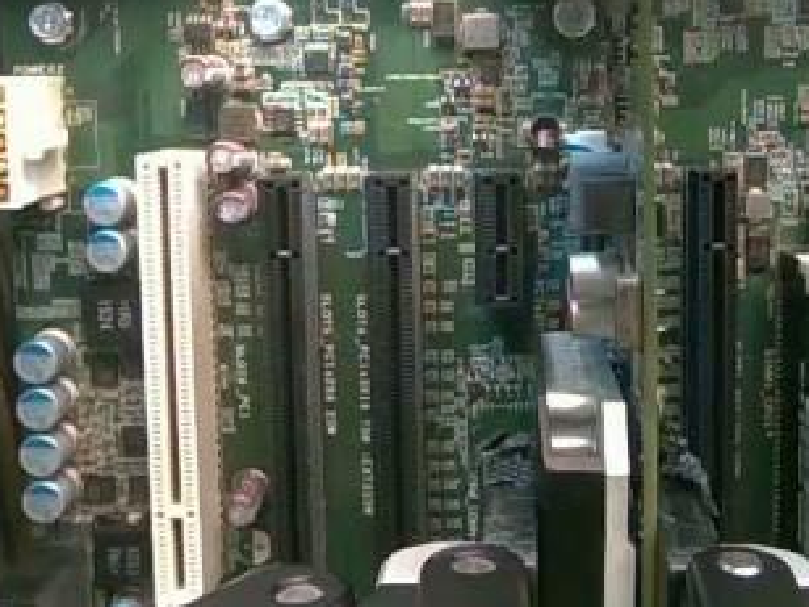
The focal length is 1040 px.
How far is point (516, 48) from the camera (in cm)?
20.2
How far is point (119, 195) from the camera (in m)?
0.194
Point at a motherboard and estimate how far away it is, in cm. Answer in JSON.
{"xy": [432, 88], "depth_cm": 20.2}
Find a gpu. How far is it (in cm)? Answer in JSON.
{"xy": [584, 508], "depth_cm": 13.1}
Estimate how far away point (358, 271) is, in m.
0.203
